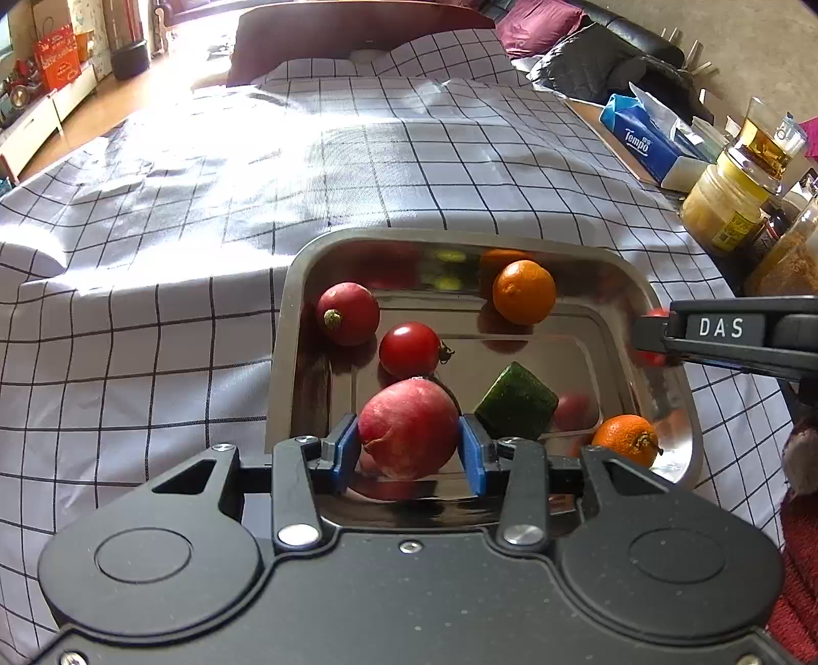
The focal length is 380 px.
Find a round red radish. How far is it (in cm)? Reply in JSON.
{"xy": [407, 425], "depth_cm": 12.8}
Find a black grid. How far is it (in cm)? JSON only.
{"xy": [143, 273], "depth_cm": 21.8}
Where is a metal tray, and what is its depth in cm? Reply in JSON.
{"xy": [433, 278], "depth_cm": 24.2}
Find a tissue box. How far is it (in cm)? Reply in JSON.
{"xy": [626, 118], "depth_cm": 40.3}
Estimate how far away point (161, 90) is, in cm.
189.4
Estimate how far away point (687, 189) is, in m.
0.38
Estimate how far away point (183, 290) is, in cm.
21.2
